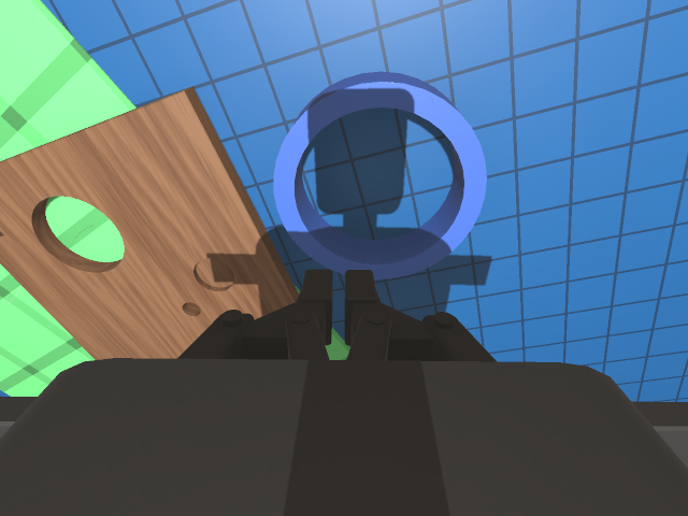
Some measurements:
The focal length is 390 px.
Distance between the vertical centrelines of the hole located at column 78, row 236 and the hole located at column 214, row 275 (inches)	2.9 inches
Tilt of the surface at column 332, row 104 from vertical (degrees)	90°
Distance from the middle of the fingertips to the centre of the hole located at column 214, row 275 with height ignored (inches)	3.9 inches
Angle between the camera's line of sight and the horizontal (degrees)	56°
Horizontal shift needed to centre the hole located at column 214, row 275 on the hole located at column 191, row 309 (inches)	1.3 inches
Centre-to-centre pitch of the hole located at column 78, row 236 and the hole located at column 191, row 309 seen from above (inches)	2.8 inches
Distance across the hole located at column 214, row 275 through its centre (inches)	0.9 inches
